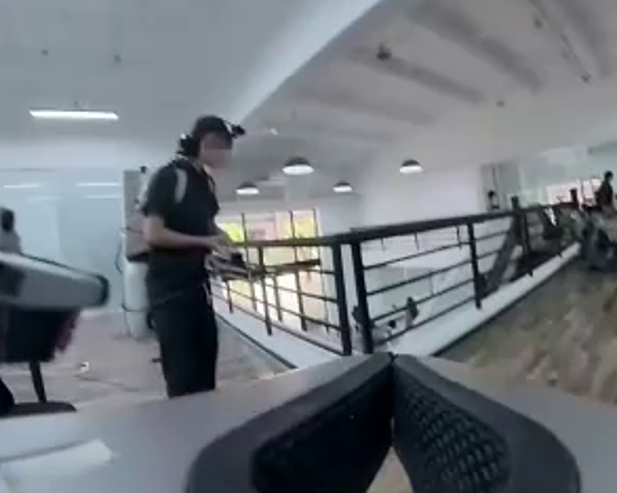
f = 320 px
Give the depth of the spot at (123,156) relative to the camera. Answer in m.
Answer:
5.12
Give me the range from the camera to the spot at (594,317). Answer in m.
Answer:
1.98
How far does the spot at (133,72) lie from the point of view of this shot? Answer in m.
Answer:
4.32
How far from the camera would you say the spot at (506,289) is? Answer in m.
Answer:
3.19
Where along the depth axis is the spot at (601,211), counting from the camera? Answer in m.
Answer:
3.07
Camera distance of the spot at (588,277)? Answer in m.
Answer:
3.05
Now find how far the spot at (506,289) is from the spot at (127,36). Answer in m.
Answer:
5.59
